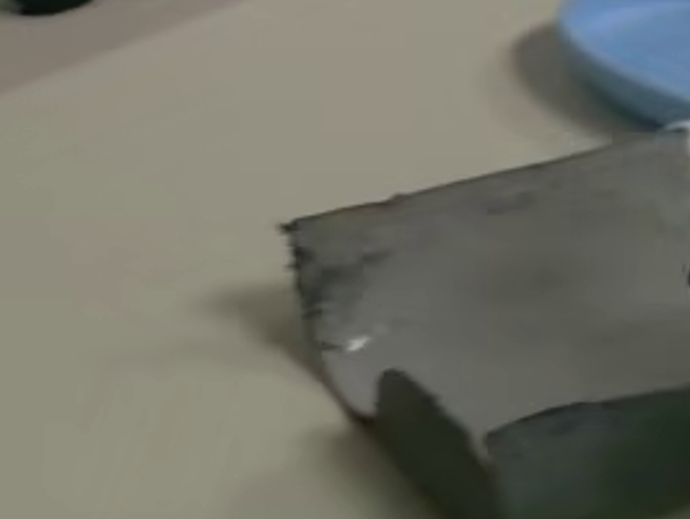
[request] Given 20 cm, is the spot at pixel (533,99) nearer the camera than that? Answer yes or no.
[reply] no
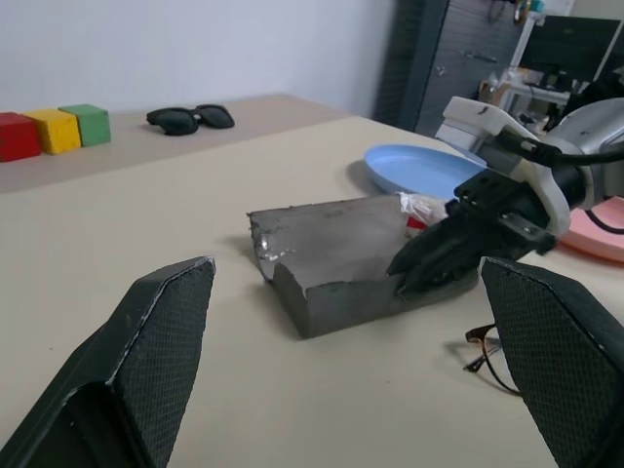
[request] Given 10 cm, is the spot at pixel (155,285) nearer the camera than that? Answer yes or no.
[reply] yes
